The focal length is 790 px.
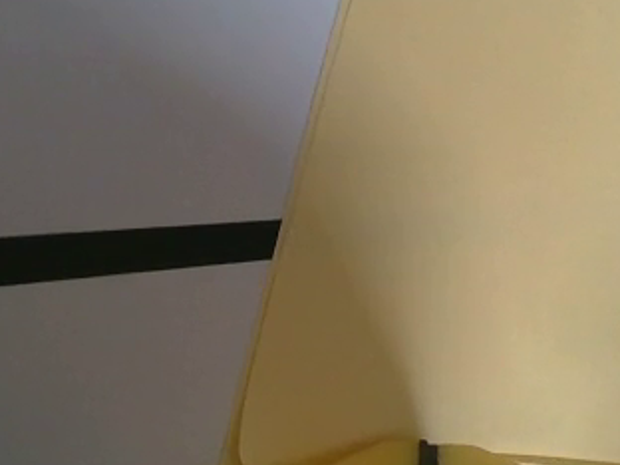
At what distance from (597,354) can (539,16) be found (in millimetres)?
52

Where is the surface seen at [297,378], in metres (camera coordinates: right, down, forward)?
(-0.001, 0.015, 0.084)

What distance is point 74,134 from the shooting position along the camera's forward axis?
65 millimetres

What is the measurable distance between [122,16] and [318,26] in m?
0.019

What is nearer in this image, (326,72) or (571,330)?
(326,72)

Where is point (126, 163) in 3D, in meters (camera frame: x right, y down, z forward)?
(-0.015, -0.006, 0.068)

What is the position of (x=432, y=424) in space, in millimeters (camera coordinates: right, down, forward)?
(15, 24, 97)

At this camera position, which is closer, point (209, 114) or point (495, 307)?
point (209, 114)

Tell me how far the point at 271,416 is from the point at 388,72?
0.038 meters

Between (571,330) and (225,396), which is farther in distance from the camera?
(571,330)

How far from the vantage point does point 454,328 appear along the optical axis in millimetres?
94

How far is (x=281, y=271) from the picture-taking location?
0.079m

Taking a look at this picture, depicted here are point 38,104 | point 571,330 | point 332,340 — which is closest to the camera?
point 38,104

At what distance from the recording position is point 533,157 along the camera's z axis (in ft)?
0.309

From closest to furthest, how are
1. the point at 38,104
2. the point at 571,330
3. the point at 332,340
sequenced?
the point at 38,104, the point at 332,340, the point at 571,330

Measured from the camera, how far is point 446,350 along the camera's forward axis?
0.095m

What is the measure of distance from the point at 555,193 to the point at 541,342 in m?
0.021

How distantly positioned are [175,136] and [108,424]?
0.027 metres

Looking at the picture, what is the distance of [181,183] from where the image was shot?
7.1cm

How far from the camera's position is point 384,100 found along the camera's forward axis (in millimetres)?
80

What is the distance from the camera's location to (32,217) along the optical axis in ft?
0.214

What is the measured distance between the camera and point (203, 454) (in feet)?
0.264

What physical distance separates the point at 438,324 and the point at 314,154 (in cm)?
2.8
